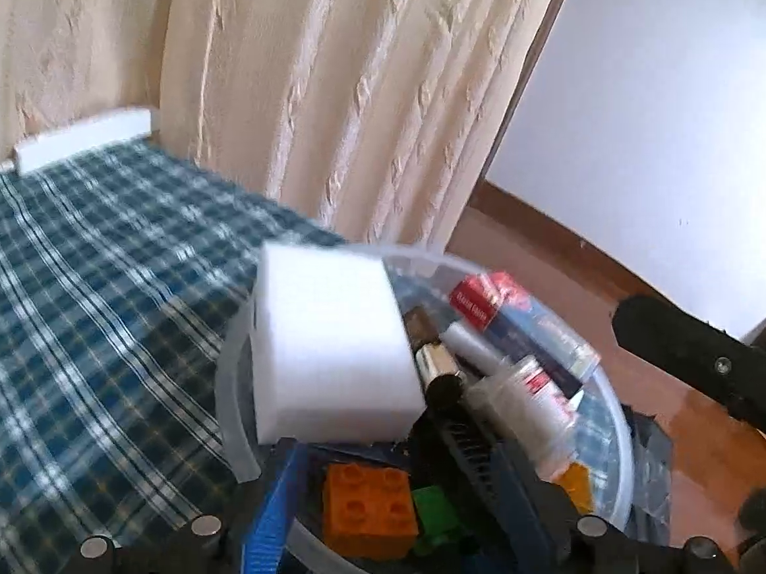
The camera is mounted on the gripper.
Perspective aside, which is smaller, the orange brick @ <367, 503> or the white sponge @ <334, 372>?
orange brick
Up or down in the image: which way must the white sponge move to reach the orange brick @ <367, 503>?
down
